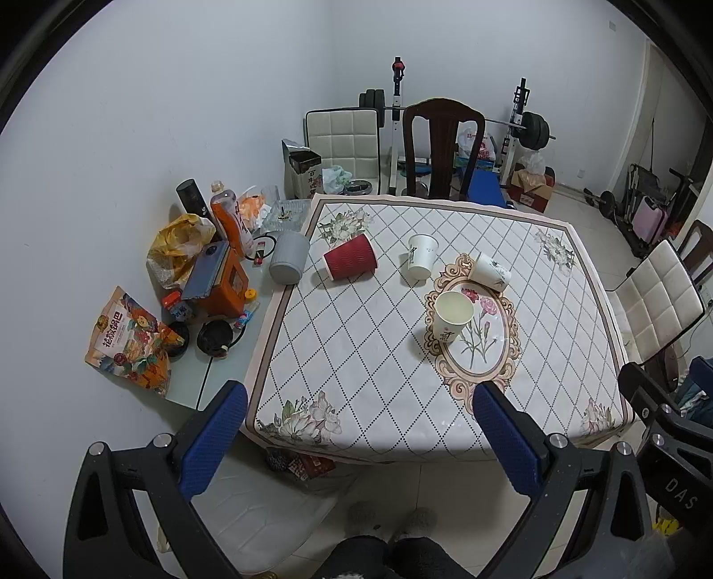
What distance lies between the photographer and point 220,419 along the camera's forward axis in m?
0.086

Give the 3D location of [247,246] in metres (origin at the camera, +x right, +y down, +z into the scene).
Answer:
(-0.304, -0.152, 0.696)

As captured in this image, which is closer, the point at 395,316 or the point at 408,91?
the point at 395,316

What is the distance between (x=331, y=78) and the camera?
1.569m

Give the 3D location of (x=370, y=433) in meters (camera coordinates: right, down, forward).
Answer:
(0.021, 0.230, 0.437)

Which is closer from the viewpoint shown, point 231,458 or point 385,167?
point 231,458

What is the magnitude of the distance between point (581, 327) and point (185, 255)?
0.970m

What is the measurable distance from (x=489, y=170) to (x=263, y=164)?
181.9 cm

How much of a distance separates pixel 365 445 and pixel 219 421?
1.324 feet

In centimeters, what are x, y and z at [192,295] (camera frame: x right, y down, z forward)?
(-33.4, -1.2, 47.9)

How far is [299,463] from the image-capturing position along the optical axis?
650 millimetres

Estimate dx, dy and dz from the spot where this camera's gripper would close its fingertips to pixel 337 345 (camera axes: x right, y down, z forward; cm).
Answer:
(-4.2, 5.3, 41.4)

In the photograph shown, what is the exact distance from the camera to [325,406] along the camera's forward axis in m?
0.471

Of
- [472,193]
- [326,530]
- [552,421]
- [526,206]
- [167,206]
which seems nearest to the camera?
[552,421]

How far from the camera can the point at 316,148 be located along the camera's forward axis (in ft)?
4.544

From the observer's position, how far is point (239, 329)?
58.0cm

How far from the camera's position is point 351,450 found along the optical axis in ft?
1.428

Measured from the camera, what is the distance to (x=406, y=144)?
3.907ft

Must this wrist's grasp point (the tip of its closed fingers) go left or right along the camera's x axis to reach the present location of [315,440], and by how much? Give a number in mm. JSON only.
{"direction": "left", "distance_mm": 76}

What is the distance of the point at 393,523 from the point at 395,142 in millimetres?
2634

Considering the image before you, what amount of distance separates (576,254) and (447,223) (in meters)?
0.455

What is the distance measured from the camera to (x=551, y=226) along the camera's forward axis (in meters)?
0.739

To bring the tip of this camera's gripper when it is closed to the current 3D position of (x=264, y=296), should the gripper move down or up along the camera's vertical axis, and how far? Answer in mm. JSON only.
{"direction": "up", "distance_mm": 47}

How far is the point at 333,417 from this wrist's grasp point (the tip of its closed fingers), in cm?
37.3

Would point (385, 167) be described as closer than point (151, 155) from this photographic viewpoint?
No

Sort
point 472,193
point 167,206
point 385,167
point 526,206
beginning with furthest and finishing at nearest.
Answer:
1. point 385,167
2. point 526,206
3. point 472,193
4. point 167,206

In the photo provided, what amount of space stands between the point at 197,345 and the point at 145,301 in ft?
0.557
